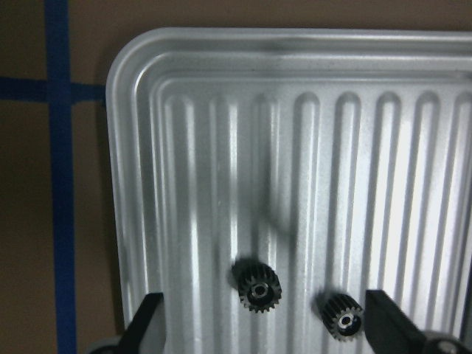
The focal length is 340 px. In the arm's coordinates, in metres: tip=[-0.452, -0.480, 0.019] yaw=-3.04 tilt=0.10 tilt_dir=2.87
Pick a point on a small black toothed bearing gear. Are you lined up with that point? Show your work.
Small black toothed bearing gear: pixel (259, 289)
Going straight down, the gripper lands at: (257, 285)
Gap right in the image ≈ 0.001 m
Gap up in the image ≈ -0.005 m
Image right, in the arm's axes = (cos(yaw), sin(yaw)) = (cos(-3.04), sin(-3.04)) = (-0.995, -0.101)
Image up, in the arm's axes = (-sin(yaw), cos(yaw)) = (0.101, -0.995)
Move = gap right × image right + gap up × image up = 0.001 × (-0.995, -0.101) + (-0.005) × (0.101, -0.995) = (-0.002, 0.005) m
New position = tip + move = (-0.452, -0.480) + (-0.002, 0.005) = (-0.454, -0.475) m
Length of the move = √((-0.002)² + 0.005²) = 0.005 m
Lined up (within 0.02 m)? 0.005 < 0.02, so yes
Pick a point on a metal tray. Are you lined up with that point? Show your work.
Metal tray: pixel (307, 151)
Going straight down, the gripper lands at: (257, 285)
Gap right in the image ≈ 0.027 m
Gap up in the image ≈ 0.067 m
Image right, in the arm's axes = (cos(yaw), sin(yaw)) = (cos(-3.04), sin(-3.04)) = (-0.995, -0.101)
Image up, in the arm's axes = (-sin(yaw), cos(yaw)) = (0.101, -0.995)
Move = gap right × image right + gap up × image up = 0.027 × (-0.995, -0.101) + 0.067 × (0.101, -0.995) = (-0.020, -0.069) m
New position = tip + move = (-0.452, -0.480) + (-0.020, -0.069) = (-0.472, -0.549) m
Length of the move = √((-0.020)² + (-0.069)²) = 0.072 m
Lined up (within 0.02 m)? 0.072 ≥ 0.02, so no
